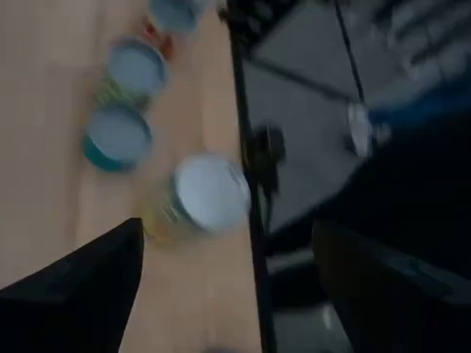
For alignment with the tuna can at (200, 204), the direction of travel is left.
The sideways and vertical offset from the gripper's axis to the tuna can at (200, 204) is 1.3 cm left and 4.7 cm down.
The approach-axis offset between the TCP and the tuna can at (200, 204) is 12.8 cm.
